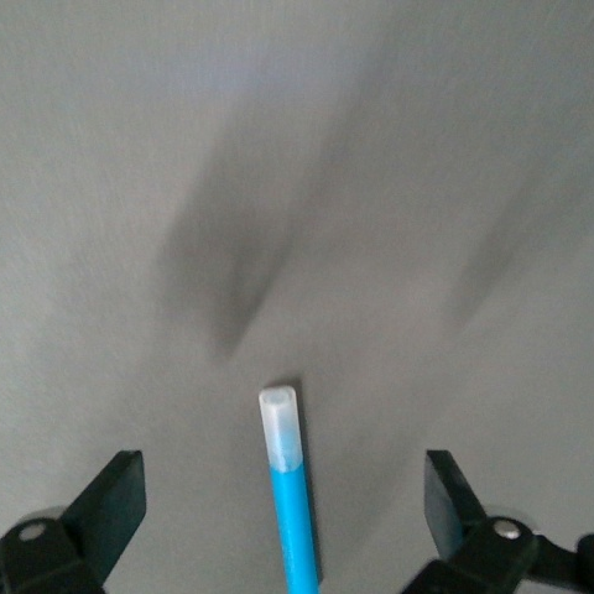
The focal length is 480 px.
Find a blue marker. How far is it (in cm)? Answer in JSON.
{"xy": [276, 401], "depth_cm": 20.1}
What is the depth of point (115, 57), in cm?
14.9
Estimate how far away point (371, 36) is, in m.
0.159
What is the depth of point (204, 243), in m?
0.176
